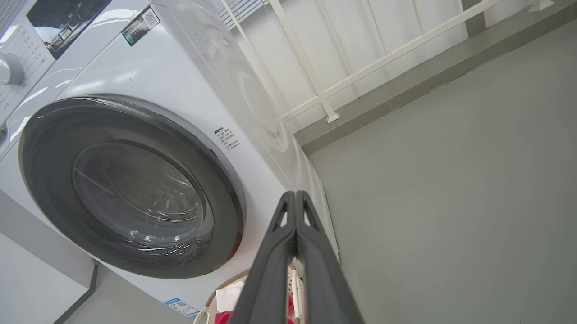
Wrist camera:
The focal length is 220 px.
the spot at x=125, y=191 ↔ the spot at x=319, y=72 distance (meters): 1.2
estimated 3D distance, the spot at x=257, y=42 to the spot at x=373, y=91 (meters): 0.8
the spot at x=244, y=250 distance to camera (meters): 0.6
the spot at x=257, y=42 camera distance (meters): 1.3
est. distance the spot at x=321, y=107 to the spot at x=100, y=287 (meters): 2.0
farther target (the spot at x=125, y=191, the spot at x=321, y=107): spot at x=321, y=107
